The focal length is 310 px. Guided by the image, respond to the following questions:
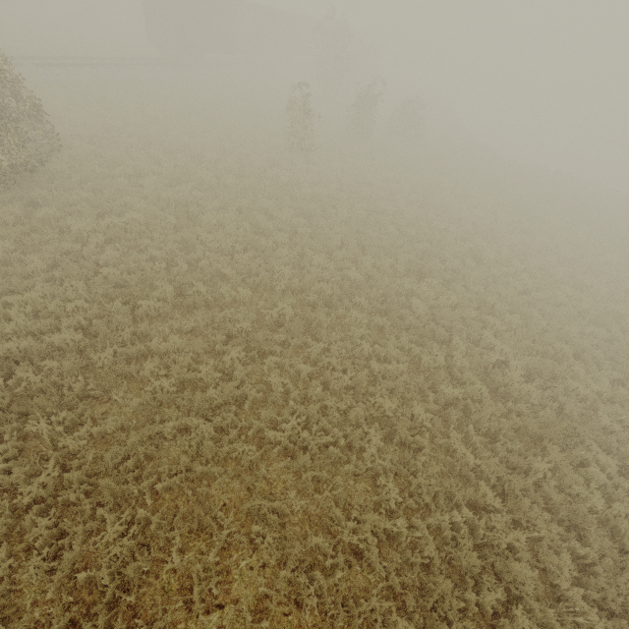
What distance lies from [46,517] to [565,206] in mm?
29018

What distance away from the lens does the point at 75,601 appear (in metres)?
4.51

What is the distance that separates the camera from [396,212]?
622 inches

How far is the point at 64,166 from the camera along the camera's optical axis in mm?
11859

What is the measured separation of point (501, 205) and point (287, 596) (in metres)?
22.5

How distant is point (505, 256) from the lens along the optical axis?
14.7 meters

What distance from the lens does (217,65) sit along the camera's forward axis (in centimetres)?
3100

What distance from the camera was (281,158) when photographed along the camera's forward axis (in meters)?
17.8

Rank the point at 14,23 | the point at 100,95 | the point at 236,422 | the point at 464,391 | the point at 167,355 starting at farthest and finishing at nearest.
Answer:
the point at 14,23, the point at 100,95, the point at 464,391, the point at 167,355, the point at 236,422

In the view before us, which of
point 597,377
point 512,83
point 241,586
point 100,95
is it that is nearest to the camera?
point 241,586

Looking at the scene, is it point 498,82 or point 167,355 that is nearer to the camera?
point 167,355

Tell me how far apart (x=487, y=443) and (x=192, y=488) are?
6.80m

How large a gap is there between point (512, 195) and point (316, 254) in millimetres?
18308

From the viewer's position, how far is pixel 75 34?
2827 centimetres

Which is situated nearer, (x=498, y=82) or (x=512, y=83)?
(x=512, y=83)

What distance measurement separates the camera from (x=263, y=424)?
6578 mm

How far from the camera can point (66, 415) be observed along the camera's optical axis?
597cm

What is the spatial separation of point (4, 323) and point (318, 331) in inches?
282

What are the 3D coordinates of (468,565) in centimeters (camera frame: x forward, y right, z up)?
(546, 267, -436)

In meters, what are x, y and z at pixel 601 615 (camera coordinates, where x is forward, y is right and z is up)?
(5.53, 5.05, -5.29)

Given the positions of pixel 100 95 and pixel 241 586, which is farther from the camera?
pixel 100 95

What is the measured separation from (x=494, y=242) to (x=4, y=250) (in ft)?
61.1
